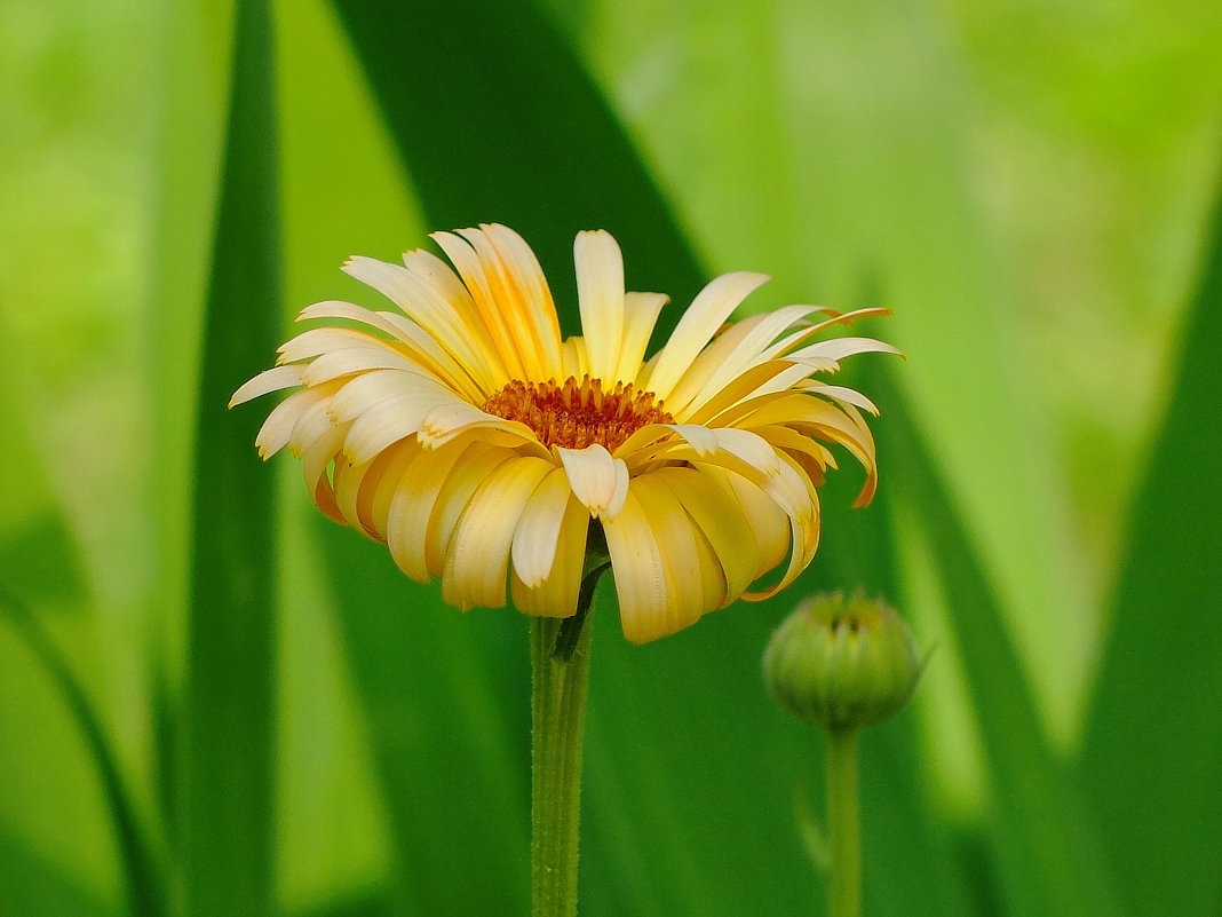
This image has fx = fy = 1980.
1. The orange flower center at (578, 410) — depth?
The camera is separated from the orange flower center at (578, 410) by 19.8 cm.
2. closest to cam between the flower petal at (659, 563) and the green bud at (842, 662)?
Of the flower petal at (659, 563) and the green bud at (842, 662), the one in front from the camera's view is the flower petal.
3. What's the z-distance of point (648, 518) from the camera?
In camera coordinates, point (648, 518) has a depth of 16.7 cm.
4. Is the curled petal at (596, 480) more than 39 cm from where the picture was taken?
No.
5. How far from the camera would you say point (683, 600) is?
Seen from the camera, point (683, 600) lies at a depth of 16.4 cm.
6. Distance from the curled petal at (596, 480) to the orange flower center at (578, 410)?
The direct distance between the orange flower center at (578, 410) and the curled petal at (596, 480) works out to 3.9 cm.
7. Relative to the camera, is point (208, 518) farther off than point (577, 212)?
No.
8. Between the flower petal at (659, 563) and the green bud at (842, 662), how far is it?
distance from the green bud at (842, 662) to the flower petal at (659, 563) is roughly 4.7 cm
